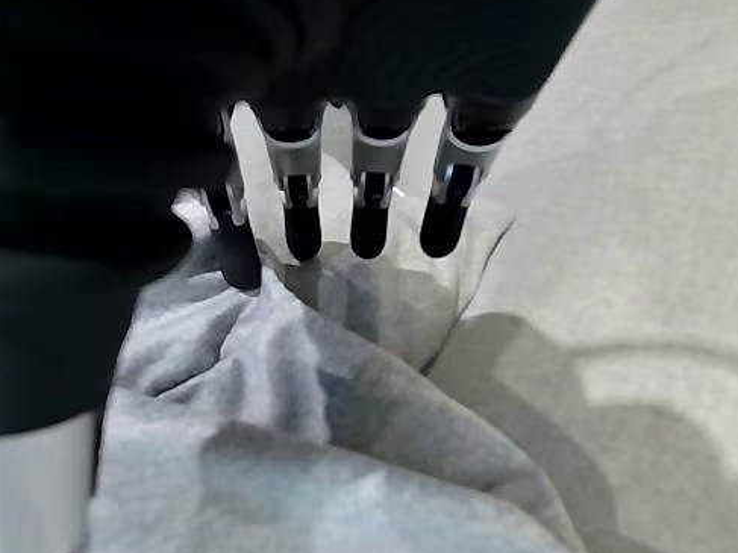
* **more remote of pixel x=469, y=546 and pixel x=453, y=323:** Pixel x=453, y=323.
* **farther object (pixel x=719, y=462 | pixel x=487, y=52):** Pixel x=719, y=462.
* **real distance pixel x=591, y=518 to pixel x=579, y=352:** 0.058 m.
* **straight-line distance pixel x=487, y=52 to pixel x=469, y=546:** 0.100 m.
